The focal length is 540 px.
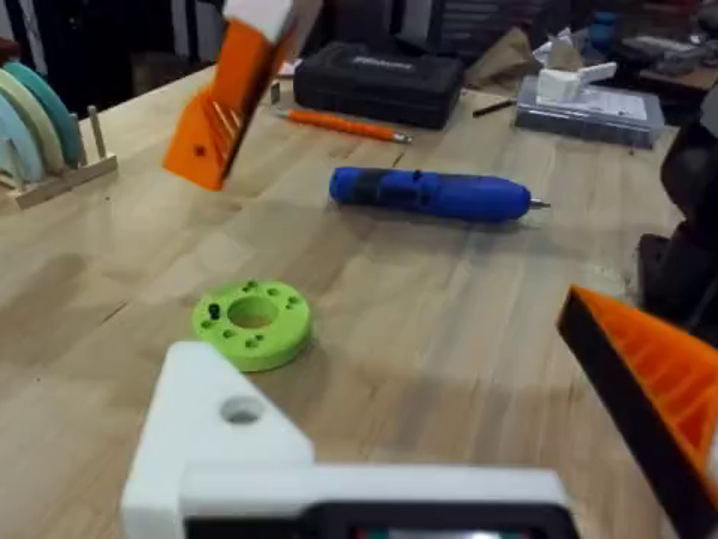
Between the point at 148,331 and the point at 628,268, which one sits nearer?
the point at 148,331

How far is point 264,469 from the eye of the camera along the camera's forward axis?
0.338 feet

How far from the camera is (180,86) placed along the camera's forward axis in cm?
86.7

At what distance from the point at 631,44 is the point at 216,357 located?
4.824ft

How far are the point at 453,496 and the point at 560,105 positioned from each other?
2.712ft

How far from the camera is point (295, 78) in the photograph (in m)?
0.80

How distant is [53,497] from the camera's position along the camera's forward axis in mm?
291

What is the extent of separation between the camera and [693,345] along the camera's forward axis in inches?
6.89

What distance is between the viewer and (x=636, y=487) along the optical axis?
13.52 inches

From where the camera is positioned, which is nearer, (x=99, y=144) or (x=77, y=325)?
(x=77, y=325)

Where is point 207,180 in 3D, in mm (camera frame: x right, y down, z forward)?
(-93, -54, 327)

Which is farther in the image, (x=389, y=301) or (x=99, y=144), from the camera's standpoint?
(x=99, y=144)

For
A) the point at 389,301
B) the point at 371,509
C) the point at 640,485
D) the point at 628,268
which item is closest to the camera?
the point at 371,509

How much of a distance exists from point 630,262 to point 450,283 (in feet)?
0.63

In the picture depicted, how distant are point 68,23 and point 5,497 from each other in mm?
2627

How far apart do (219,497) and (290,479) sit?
16 mm

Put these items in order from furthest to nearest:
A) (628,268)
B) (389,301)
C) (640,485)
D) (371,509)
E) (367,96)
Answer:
1. (367,96)
2. (628,268)
3. (389,301)
4. (640,485)
5. (371,509)

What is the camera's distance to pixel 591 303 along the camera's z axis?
7.30 inches

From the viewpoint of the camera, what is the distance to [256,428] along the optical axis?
4.93 inches

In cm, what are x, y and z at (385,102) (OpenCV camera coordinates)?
(3.6, -23.7, 78.3)

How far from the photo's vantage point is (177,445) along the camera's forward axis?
118 mm

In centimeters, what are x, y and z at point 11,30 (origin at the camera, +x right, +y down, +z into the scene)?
(-163.2, -112.2, 244.1)

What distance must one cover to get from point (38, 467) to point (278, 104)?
25.39 inches
